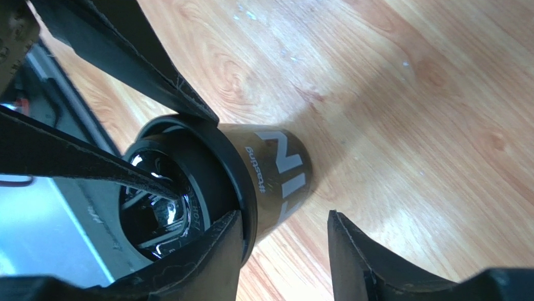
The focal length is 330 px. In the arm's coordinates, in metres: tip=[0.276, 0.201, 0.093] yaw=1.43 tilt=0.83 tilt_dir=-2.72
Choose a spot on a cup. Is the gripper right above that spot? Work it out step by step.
Cup: at (281, 170)
Spot straight below the gripper: (350, 182)
Gap right in the image ~ -0.020 m
Gap up in the image ~ 0.015 m
Image right, in the arm's axes = (cos(yaw), sin(yaw)) = (cos(1.43), sin(1.43)) = (0.140, 0.990)
Image up, in the arm's axes = (-sin(yaw), cos(yaw)) = (-0.990, 0.140)
Move = gap right * image right + gap up * image up = -0.020 * (0.140, 0.990) + 0.015 * (-0.990, 0.140) = (-0.018, -0.018) m
Target = tip + move = (0.276, 0.201) + (-0.018, -0.018) = (0.258, 0.183) m
Length of the move = sqrt((-0.018)**2 + (-0.018)**2) = 0.025 m
Lined up (within 0.02 m)? 0.025 >= 0.02, so no
